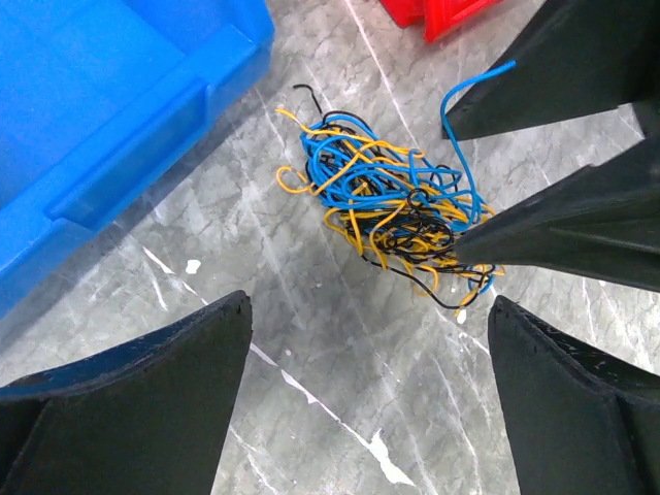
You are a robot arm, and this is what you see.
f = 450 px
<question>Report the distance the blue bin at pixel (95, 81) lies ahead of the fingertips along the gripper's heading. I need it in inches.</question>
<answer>Roughly 4.4 inches</answer>
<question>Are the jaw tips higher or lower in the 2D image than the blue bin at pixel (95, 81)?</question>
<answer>Lower</answer>
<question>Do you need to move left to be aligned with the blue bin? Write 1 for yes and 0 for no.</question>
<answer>1</answer>
